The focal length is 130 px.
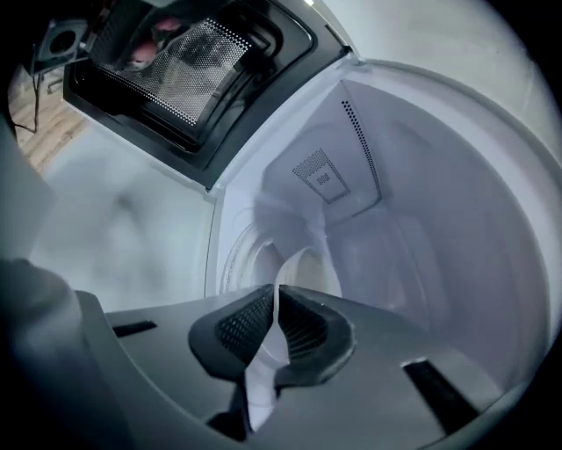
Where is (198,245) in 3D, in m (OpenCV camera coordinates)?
(-0.106, 0.031, 0.159)

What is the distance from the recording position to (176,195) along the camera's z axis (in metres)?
0.158

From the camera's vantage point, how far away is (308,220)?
0.284m

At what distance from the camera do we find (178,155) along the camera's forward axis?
140 millimetres

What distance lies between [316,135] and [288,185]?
0.094 meters

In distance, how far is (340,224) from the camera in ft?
1.004

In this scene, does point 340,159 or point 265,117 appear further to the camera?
point 340,159

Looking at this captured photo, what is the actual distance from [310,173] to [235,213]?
13.1 cm

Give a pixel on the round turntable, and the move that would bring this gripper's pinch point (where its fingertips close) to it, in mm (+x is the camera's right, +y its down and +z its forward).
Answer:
[235,259], offset (-40, -13, 31)

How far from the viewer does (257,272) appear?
0.147m

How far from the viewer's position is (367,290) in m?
0.237

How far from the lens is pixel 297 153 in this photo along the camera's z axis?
15.1 cm

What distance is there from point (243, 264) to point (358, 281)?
258 millimetres

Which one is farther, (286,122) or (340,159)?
(340,159)

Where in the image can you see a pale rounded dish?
(303, 266)

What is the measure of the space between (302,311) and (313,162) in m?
0.183

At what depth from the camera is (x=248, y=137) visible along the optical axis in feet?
0.434

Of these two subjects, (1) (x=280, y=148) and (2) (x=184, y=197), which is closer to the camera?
(1) (x=280, y=148)

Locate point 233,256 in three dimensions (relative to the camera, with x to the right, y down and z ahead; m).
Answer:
(-0.049, 0.037, 0.137)
